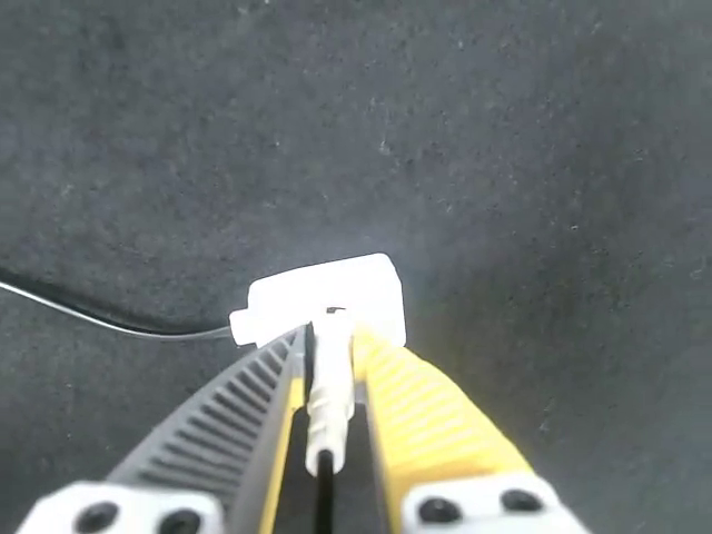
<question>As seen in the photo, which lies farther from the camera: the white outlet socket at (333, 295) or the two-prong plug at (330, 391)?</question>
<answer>white outlet socket</answer>
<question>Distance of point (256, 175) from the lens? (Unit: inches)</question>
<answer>6.3</answer>
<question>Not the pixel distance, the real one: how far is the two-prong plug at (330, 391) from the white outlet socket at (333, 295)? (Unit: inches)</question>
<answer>2.0</answer>
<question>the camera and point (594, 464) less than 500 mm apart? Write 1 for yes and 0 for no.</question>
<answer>1</answer>
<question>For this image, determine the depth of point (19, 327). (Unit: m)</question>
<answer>0.167</answer>
